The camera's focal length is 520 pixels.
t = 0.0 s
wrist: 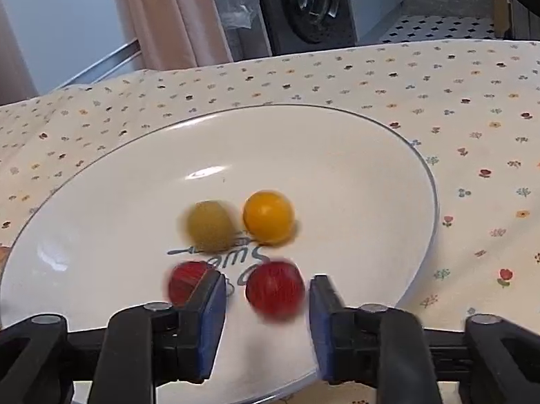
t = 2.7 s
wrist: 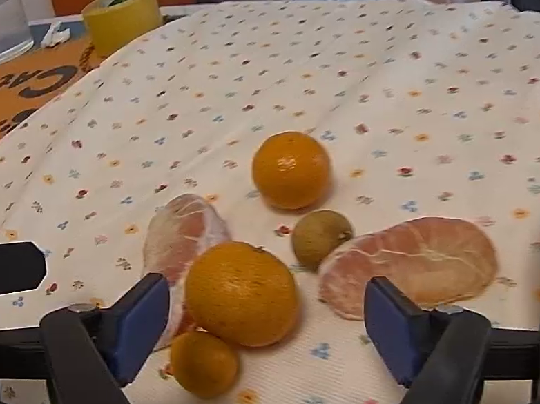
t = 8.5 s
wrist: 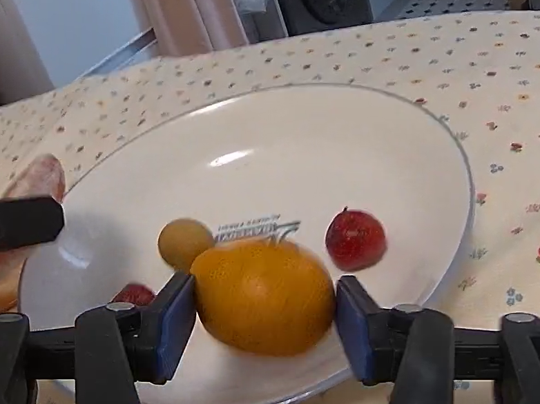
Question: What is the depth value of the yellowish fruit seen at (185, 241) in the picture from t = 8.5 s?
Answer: 226 millimetres

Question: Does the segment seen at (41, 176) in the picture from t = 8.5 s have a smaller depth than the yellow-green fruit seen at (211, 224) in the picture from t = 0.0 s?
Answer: yes

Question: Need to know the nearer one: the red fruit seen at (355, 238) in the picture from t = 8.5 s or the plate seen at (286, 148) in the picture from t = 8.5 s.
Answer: the red fruit

